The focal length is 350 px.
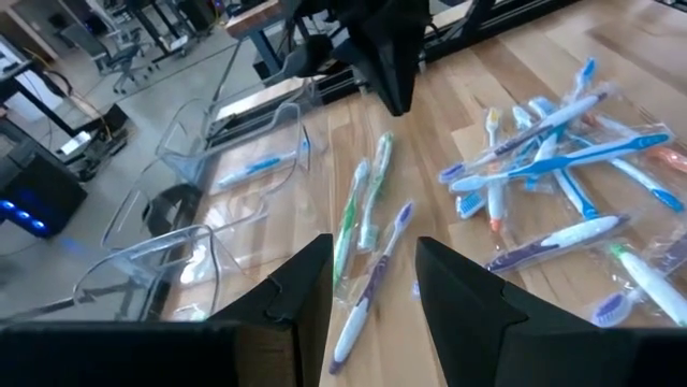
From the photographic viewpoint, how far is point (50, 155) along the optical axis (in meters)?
3.004

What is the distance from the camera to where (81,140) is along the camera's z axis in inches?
142.78

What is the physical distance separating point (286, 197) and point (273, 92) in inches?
13.70

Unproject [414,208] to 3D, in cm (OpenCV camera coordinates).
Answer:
(7.7, 1.3, 38.7)

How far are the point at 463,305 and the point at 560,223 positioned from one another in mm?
287

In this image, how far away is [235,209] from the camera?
0.524 m

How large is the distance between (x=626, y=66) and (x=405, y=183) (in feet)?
0.966

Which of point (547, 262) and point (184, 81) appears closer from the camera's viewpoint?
point (547, 262)

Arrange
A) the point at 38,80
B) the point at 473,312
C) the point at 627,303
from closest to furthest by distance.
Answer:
the point at 473,312
the point at 627,303
the point at 38,80

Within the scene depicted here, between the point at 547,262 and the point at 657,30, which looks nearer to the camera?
the point at 547,262

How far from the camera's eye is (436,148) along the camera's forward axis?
17.32 inches

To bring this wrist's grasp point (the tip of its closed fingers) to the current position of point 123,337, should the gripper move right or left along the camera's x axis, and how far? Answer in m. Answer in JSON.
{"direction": "left", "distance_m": 0.032}

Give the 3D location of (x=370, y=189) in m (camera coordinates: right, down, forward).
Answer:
(0.030, -0.008, 0.425)

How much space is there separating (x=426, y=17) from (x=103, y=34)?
20.934ft

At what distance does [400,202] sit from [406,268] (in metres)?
0.088

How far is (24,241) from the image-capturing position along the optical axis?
2.974m

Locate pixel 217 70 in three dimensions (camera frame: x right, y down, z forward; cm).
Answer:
(-151.4, -148.3, 407.5)

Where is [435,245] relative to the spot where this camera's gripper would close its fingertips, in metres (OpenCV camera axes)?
(0.015, -0.005, -0.012)

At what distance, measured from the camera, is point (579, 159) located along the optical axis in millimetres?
321

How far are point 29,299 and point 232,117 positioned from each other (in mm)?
2630

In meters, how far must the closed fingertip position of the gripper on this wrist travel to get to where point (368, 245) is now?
0.261

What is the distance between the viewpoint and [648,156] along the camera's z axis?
31.1 centimetres

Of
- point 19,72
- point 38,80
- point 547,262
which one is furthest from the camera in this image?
point 38,80

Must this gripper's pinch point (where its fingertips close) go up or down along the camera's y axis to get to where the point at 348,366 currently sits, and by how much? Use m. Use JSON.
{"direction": "down", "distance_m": 0.126}

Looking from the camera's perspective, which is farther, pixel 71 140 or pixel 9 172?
pixel 71 140

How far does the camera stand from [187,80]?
4280 mm

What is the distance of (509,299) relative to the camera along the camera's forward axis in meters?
0.066
